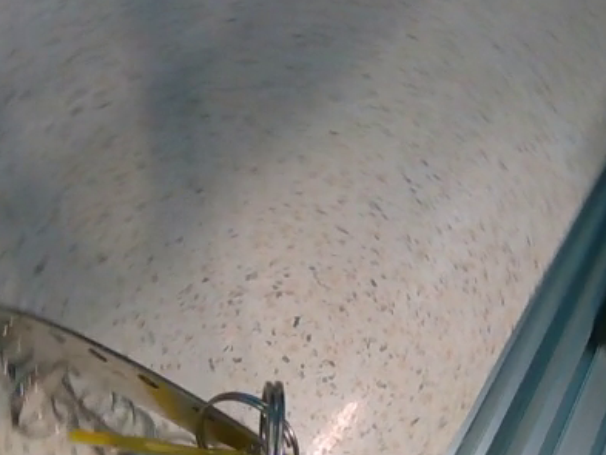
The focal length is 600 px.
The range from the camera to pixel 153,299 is 23.8 cm.
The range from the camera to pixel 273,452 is 8.5 cm.
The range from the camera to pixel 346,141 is 31.5 cm.
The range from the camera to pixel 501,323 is 32.6 cm.
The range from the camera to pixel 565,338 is 34.8 cm.
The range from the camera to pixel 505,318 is 32.8 cm.
